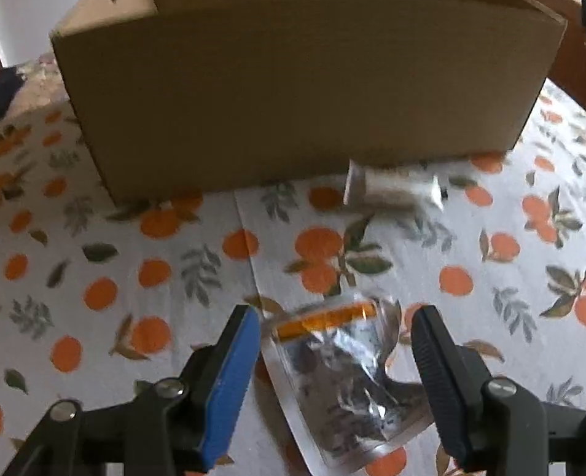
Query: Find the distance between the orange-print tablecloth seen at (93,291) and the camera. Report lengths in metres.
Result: Roughly 0.192 m
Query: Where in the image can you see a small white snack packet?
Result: (389,188)
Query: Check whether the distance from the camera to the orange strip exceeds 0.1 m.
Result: Yes
